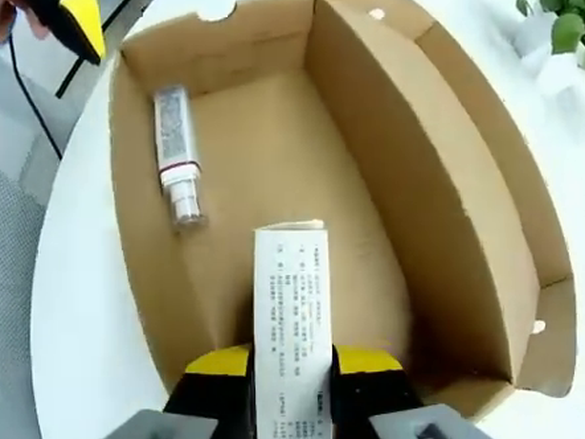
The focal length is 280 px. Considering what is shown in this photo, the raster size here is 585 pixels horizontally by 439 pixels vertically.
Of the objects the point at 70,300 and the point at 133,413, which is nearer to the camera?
the point at 133,413

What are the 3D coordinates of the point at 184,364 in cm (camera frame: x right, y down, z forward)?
(-5.1, 6.8, 11.2)

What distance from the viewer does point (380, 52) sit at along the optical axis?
0.15m

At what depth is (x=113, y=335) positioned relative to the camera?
170 millimetres

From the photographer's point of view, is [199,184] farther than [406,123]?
Yes

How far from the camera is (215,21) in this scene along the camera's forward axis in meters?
0.15

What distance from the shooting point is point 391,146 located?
0.524 ft

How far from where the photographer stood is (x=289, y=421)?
80 millimetres

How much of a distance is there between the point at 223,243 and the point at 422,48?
279 millimetres

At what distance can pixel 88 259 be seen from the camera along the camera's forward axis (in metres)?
0.18

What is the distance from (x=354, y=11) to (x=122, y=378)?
13.32 inches

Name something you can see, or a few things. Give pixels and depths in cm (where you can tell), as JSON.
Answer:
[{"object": "box floor", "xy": [264, 164], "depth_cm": 20.8}, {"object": "small clear bottle", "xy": [176, 156]}, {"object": "small white printed carton", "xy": [291, 308], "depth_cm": 9.6}, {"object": "plant", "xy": [584, 5]}]

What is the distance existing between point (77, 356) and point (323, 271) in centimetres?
22.2

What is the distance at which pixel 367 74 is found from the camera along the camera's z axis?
15.2cm

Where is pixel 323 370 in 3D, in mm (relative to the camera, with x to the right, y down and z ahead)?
(11, 53, 88)

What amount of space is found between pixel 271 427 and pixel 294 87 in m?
0.24

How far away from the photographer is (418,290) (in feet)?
0.58
